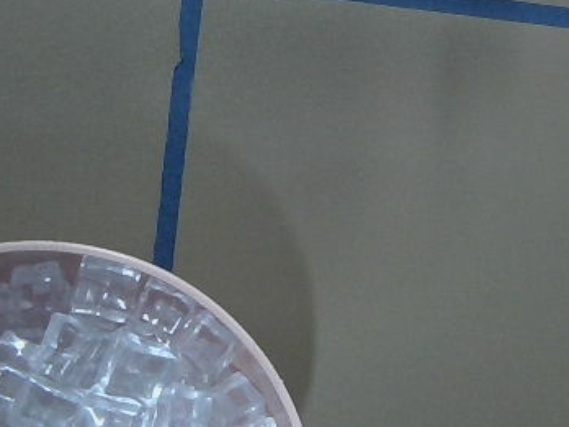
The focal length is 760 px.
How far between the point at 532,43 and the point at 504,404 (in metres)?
0.182

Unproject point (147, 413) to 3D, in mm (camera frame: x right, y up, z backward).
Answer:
(-56, -81, -315)

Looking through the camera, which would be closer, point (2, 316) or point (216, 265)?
point (2, 316)

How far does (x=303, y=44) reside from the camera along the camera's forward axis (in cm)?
36.5

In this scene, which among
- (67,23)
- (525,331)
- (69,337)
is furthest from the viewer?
(525,331)

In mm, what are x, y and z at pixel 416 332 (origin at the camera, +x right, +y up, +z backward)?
(66, -59, -380)

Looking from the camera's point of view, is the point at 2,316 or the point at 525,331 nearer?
the point at 2,316

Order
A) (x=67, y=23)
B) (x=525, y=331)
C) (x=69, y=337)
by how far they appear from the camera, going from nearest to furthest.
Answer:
(x=69, y=337) → (x=67, y=23) → (x=525, y=331)

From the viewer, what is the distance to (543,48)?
370 mm

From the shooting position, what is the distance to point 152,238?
369mm

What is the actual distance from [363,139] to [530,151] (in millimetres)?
84

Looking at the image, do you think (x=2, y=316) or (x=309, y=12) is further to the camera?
(x=309, y=12)

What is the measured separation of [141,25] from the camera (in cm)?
36.1

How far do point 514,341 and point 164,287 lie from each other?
0.189 m

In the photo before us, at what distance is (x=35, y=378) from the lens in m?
0.317

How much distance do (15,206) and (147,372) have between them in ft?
0.369

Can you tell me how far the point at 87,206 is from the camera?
367 mm

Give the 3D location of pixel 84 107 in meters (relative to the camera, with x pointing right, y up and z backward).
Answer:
(-0.096, 0.051, -0.363)

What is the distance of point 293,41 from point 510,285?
0.535ft

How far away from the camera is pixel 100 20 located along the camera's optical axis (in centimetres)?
36.0

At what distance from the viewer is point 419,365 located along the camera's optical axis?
1.250ft

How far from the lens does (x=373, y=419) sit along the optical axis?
38.2 centimetres

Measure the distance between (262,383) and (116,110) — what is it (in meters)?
0.150
